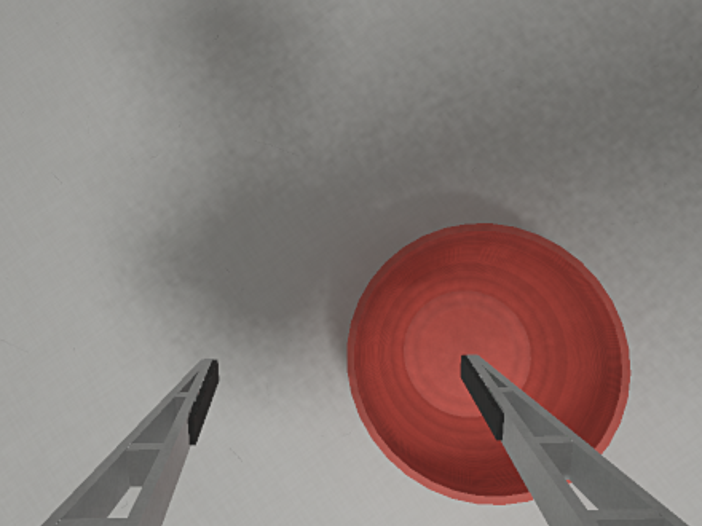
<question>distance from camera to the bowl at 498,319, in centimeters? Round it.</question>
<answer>About 25 centimeters from the camera.</answer>
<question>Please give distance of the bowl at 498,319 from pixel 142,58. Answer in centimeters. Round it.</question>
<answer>I get 22 centimeters.</answer>
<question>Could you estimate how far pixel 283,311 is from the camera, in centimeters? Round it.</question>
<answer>Estimated at 26 centimeters.</answer>
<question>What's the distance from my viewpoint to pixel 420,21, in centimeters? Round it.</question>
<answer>Somewhere near 27 centimeters.</answer>
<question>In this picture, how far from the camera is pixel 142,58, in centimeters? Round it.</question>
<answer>Somewhere near 28 centimeters.</answer>
